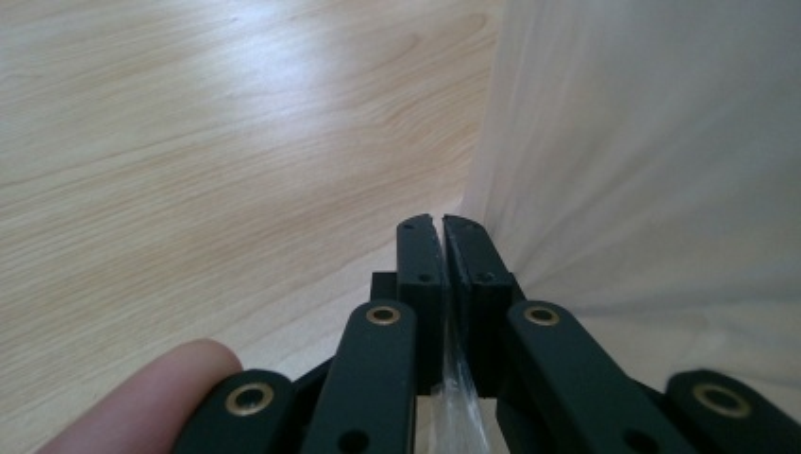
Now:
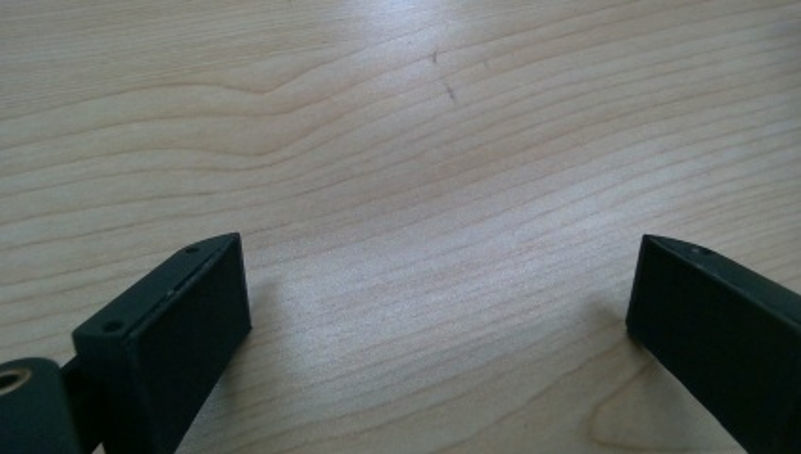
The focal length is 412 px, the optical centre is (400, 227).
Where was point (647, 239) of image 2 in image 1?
on the gripper
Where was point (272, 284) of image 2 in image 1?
moved
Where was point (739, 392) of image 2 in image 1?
on the gripper
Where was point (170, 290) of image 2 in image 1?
on the gripper
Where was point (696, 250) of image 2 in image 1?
on the gripper
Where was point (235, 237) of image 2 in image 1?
on the gripper
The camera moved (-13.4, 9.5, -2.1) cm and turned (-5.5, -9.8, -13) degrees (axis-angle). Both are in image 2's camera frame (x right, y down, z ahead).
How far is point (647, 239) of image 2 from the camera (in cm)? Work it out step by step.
Same point in image 1: it moves with the camera, so can't triangulate
Estimated depth ≈ 8.1 cm
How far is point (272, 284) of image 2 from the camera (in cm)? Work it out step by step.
Same point in image 1: it moved, so can't triangulate
Estimated depth ≈ 10.3 cm
